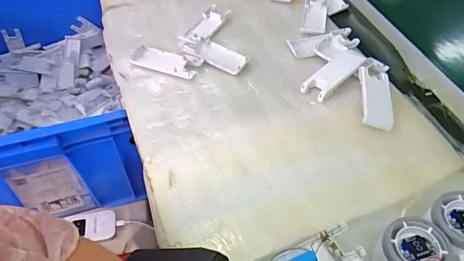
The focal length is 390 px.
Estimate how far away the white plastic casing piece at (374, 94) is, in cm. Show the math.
Edges: (368, 66), (373, 127)
Actual size ≈ 8.1 cm
Apparent size = √((373 - 368)² + (127 - 66)²) = 61 px
Distance from the camera = focal length × actual size / apparent size = 390 × 8.1 / 61 = 51.8 cm
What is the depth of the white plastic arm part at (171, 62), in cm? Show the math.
Edges: (130, 56), (195, 72)
Actual size ≈ 10.0 cm
Apparent size = √((195 - 130)² + (72 - 56)²) = 67 px
Distance from the camera = focal length × actual size / apparent size = 390 × 10.0 / 67 = 58.2 cm
